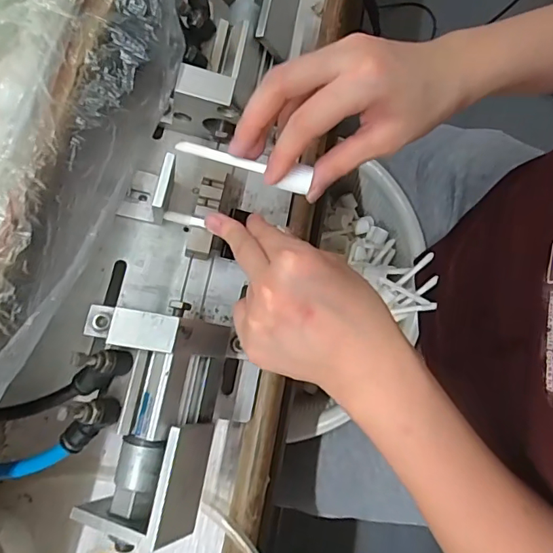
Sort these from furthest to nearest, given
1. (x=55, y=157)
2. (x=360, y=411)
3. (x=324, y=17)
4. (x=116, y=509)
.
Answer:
(x=324, y=17) > (x=116, y=509) > (x=360, y=411) > (x=55, y=157)

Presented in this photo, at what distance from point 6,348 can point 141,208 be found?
14.0 centimetres

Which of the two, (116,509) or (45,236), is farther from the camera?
(116,509)

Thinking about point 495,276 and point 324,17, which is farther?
point 324,17

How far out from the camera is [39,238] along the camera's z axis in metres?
0.243

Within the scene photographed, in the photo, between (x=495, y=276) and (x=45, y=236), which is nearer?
(x=45, y=236)

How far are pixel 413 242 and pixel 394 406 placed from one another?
0.326 m

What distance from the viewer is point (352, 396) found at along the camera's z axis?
26.7 cm

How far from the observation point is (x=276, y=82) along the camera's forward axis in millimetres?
246

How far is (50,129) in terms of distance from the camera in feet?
0.787

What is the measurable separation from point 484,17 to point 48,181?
56.25 inches

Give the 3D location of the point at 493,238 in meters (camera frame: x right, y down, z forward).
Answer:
(0.159, -0.029, 0.340)

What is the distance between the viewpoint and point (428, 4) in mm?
1245

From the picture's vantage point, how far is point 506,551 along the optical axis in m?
0.259

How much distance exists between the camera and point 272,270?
0.256 metres

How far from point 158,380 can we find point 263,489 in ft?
0.441

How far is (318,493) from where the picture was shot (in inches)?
21.90

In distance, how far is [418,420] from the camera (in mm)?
259

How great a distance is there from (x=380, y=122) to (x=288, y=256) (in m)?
0.092

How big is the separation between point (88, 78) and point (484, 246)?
11.27 inches

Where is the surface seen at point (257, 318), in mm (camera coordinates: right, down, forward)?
(-9, 21, 260)

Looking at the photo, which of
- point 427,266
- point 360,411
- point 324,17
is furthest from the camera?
point 427,266

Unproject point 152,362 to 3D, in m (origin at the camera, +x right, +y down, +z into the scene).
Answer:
(-0.069, 0.046, 0.287)
